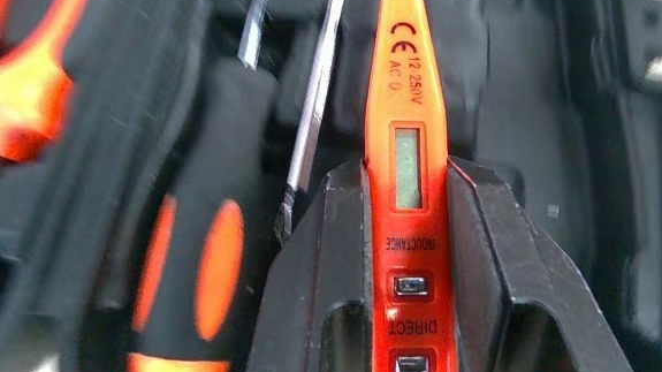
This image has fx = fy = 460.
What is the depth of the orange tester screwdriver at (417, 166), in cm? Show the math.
Actual span: about 1.6 cm
Opposite edges: (368, 168), (446, 166)
Apparent span = sqrt((446 - 368)^2 + (168 - 166)^2) = 78 px
Depth = focal length * actual span / apparent span = 460 * 1.6 / 78 = 9.4 cm
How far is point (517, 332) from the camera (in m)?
0.061
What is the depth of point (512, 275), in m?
0.062
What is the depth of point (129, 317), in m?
0.103
